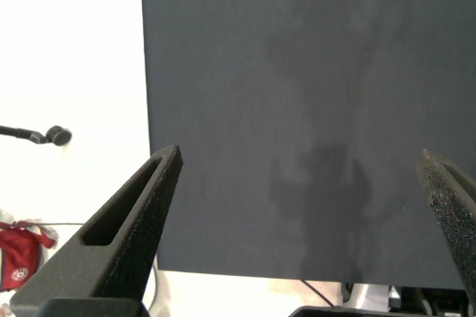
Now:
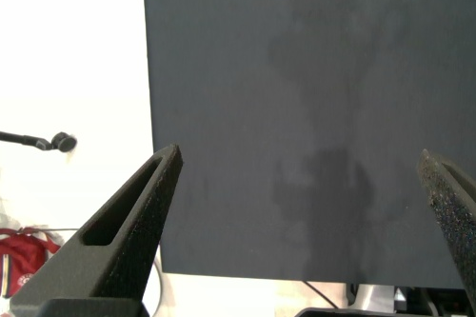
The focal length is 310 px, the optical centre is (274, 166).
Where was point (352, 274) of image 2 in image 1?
[348, 274]
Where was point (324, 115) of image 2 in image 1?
[322, 113]
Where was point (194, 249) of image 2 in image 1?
[190, 247]
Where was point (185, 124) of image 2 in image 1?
[182, 120]
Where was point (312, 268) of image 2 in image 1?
[308, 267]
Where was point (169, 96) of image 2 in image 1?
[167, 92]
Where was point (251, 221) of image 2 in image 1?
[248, 219]
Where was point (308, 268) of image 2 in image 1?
[305, 267]
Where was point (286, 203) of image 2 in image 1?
[283, 201]
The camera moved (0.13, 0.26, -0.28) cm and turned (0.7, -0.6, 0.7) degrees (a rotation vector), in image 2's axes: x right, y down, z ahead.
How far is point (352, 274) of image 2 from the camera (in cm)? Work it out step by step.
Match in image 1: (348, 274)
Lens distortion: small
Without the rotation = (348, 274) rotated by (-0.7, 0.6, -0.7) degrees = (353, 278)
Parallax in y = 278 - 274 = 4 px, too small to triangulate
Depth: about 42.0 cm
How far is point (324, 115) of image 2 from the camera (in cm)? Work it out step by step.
Match in image 1: (322, 113)
Lens distortion: small
Without the rotation = (322, 113) rotated by (-0.7, 0.6, -0.7) degrees = (325, 116)
Parallax in x = 325 - 324 = 1 px, too small to triangulate
Depth: about 41.2 cm
